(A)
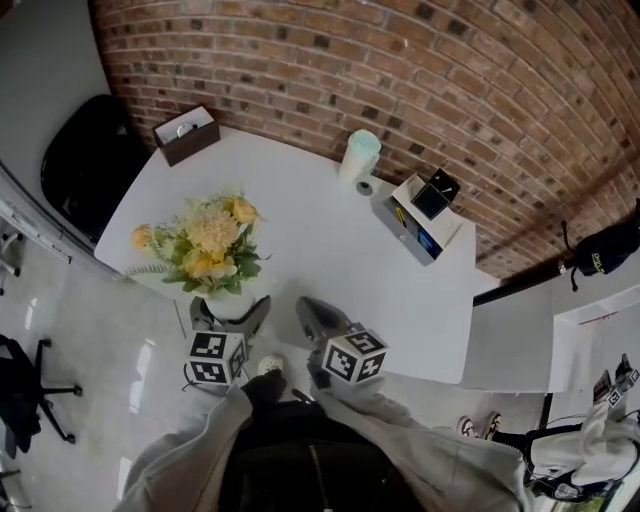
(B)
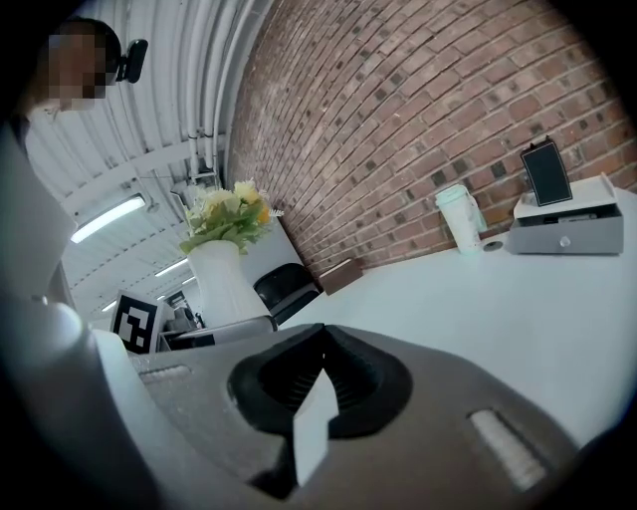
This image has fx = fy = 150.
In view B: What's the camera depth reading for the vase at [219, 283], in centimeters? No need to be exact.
16 centimeters
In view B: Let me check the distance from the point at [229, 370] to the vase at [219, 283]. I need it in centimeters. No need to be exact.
15 centimeters
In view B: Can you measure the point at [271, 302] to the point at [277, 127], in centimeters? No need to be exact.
110 centimeters
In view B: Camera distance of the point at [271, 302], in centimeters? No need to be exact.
88 centimeters
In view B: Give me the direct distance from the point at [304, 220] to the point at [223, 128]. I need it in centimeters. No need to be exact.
168 centimeters
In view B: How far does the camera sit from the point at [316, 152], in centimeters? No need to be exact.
68 centimeters
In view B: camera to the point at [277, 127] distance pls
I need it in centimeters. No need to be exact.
77 centimeters
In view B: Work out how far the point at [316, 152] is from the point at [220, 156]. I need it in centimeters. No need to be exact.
191 centimeters
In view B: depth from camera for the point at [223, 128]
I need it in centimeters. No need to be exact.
132 centimeters
